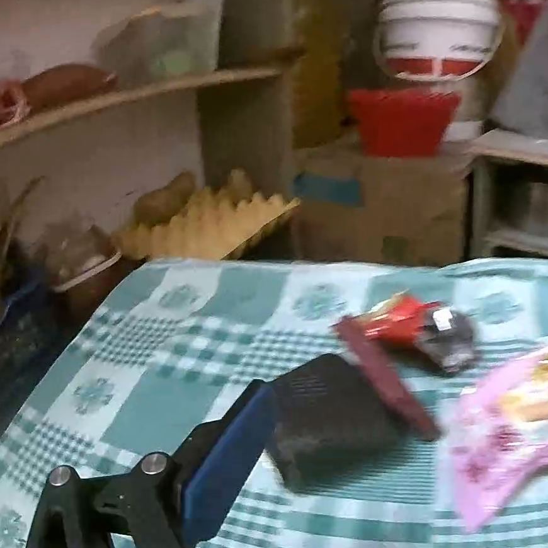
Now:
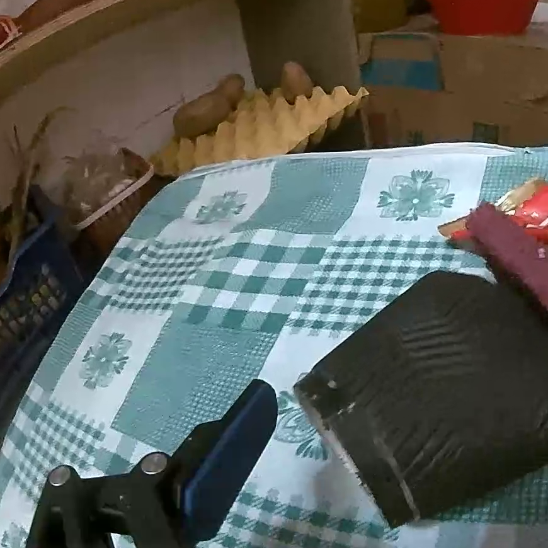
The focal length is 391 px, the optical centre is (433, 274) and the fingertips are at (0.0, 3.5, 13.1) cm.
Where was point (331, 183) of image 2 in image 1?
[261, 288]
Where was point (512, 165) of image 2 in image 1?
[388, 281]
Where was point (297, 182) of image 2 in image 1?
[237, 284]
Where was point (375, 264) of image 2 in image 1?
[288, 348]
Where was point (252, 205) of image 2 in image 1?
[203, 297]
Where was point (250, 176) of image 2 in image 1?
[202, 274]
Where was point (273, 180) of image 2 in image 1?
[220, 280]
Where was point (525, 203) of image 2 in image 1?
[394, 309]
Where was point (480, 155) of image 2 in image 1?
[368, 274]
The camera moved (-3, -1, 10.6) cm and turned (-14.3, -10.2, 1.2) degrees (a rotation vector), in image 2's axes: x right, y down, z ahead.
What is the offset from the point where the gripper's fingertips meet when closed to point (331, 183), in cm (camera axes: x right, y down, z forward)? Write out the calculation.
Same point in image 1: (261, 288)
Lens distortion: too large to triangulate
Depth by eye ≈ 26.5 cm
Right of the camera ≈ -7.2 cm
Down from the camera ≈ -6.4 cm
Offset = (right, down, depth) - fingertips = (-7.2, -6.4, 26.5) - (0.0, 3.5, 13.1) = (-7.2, -9.9, 13.4) cm
Between the fingers? no
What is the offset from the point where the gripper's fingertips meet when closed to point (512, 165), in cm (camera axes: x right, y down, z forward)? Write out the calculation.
Same point in image 1: (388, 281)
Lens distortion: small
Without the rotation = (388, 281) rotated by (14.3, 10.2, -1.2) degrees = (457, 182)
Disparity in x = 457 - 512 = -55 px
Pixels from centre = 457 - 433 = 24 px
Depth = (focal length * move right - pixels from centre * move ahead) / disparity = (391 * (-3) - 24 * 10.6) / (-55) = (-1173 - 254.4) / (-55) = -1427.4 / (-55) = 26.0 cm
Right of the camera ≈ 5.5 cm
Down from the camera ≈ -7.6 cm
Offset = (right, down, depth) - fingertips = (5.5, -7.6, 26.0) - (0.0, 3.5, 13.1) = (5.5, -11.1, 12.9) cm
Between the fingers? no
